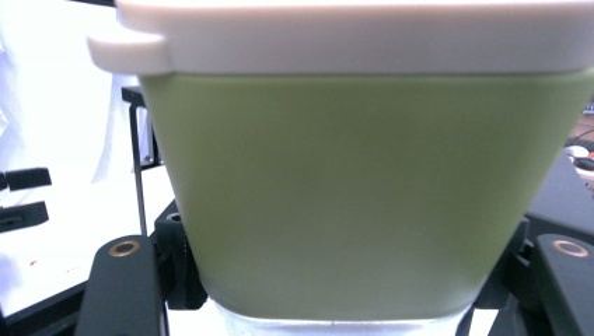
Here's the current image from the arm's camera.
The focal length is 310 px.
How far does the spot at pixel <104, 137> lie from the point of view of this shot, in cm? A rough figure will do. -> 154 centimeters
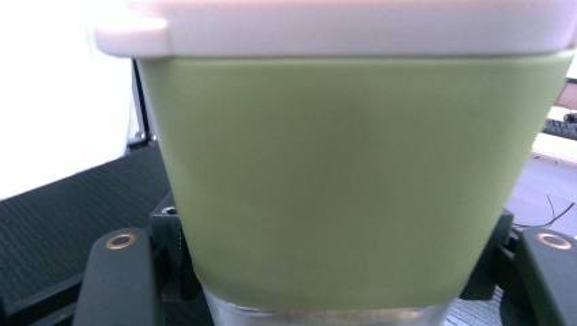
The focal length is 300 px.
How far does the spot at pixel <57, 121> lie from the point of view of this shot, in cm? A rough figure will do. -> 137 centimeters
